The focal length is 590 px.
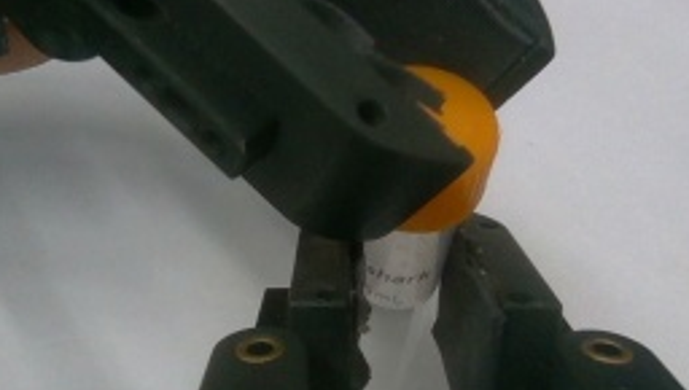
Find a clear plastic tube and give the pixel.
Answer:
(396, 297)

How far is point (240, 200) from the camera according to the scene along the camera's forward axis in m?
0.259

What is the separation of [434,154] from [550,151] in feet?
0.672

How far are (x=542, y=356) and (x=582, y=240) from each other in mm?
185

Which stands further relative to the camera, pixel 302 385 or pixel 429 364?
pixel 429 364

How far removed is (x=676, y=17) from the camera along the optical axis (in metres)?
0.337

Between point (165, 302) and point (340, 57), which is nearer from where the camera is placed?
point (340, 57)

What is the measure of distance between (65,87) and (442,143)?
10.67 inches

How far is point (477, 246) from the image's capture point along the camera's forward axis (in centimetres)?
9.2

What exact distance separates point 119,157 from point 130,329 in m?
0.091

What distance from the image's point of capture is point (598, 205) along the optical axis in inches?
10.06

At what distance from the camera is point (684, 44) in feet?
1.059

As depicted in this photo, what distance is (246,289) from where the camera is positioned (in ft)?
0.759

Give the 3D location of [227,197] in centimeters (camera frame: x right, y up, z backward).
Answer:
(-5.2, -0.1, -26.0)

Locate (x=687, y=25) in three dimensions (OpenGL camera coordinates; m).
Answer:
(0.192, 0.095, -0.333)

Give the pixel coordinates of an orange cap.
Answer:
(477,146)

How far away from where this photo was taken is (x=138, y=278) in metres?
0.235

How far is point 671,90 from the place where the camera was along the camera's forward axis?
300 millimetres

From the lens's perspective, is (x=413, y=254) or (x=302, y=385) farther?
(x=413, y=254)
